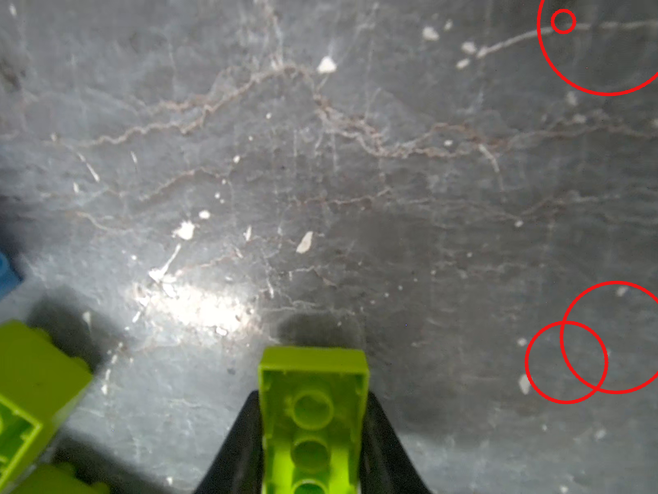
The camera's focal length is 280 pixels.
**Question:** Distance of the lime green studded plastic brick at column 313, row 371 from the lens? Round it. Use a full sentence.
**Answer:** The lime green studded plastic brick at column 313, row 371 is at a depth of 8 cm.

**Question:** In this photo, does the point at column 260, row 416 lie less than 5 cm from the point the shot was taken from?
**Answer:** No.

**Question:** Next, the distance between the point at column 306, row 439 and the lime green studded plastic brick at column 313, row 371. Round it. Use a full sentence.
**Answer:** Taking depth into account, the point at column 306, row 439 and the lime green studded plastic brick at column 313, row 371 are 2 cm apart.

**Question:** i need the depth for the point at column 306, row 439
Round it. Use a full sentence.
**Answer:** Judging by eye, the point at column 306, row 439 is 8 cm from the camera.

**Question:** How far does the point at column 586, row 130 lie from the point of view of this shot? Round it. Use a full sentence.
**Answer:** Judging by eye, the point at column 586, row 130 is 8 cm from the camera.

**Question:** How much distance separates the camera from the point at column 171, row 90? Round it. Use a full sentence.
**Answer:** The distance between the camera and the point at column 171, row 90 comes out to 7 cm.

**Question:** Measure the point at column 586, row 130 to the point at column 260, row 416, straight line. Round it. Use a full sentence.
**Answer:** The straight-line distance between the point at column 586, row 130 and the point at column 260, row 416 is 12 cm.

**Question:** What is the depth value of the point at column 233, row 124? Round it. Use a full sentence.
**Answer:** The camera sees the point at column 233, row 124 at a depth of 8 cm.

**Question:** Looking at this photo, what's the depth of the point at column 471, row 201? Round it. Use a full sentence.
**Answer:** Along the camera's viewing axis, the point at column 471, row 201 is 8 cm out.

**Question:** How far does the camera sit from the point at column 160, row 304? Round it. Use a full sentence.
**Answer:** The scene depth at the point at column 160, row 304 is 9 cm.

